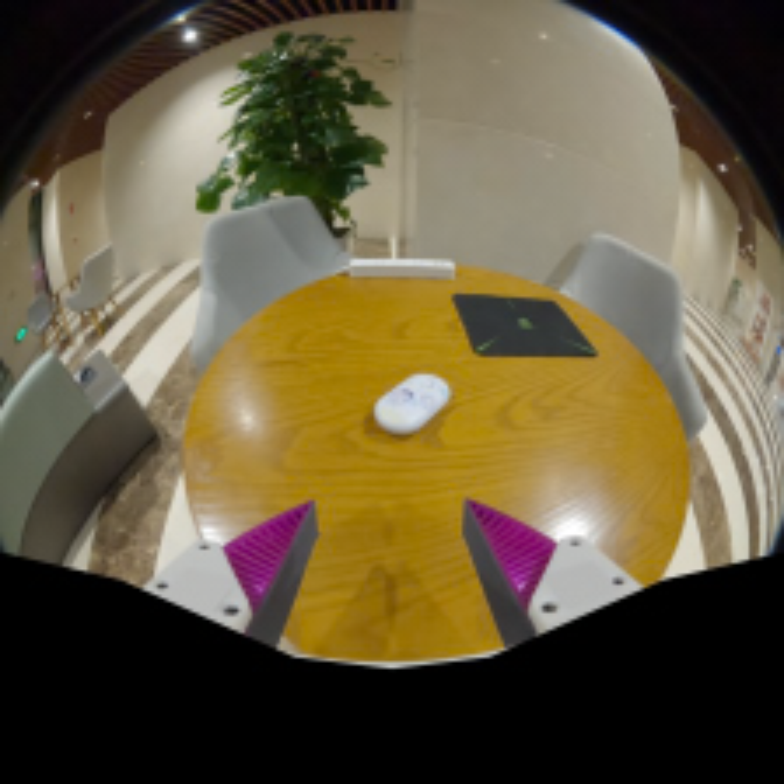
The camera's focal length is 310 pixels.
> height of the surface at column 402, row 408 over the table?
21mm
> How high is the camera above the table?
273mm
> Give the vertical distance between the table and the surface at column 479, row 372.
0mm
